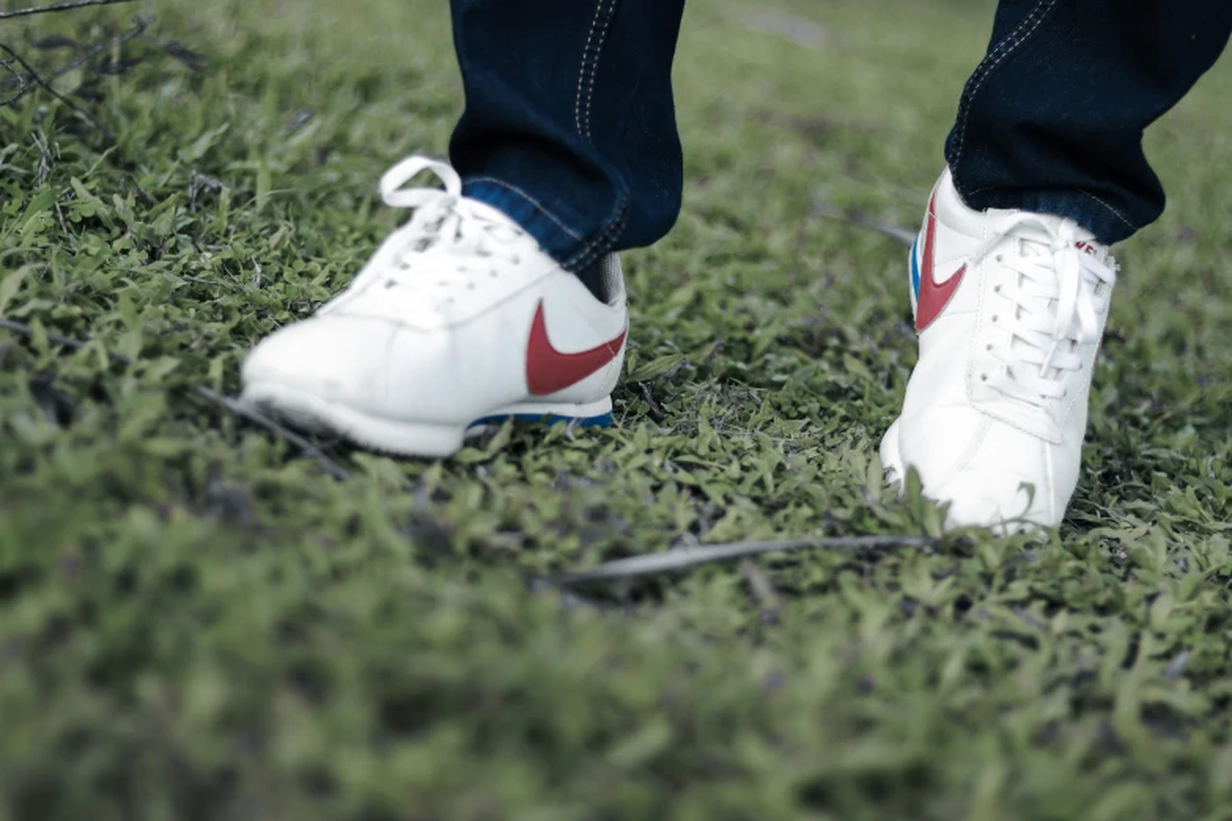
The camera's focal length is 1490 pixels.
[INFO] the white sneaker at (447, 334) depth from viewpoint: 98 centimetres
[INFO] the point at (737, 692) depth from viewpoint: 82 centimetres
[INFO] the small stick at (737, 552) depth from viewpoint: 96 centimetres
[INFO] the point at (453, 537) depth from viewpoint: 92 centimetres
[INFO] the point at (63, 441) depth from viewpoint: 88 centimetres
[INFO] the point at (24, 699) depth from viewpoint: 72 centimetres
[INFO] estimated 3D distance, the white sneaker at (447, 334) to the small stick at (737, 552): 24 centimetres
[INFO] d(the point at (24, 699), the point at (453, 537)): 28 centimetres
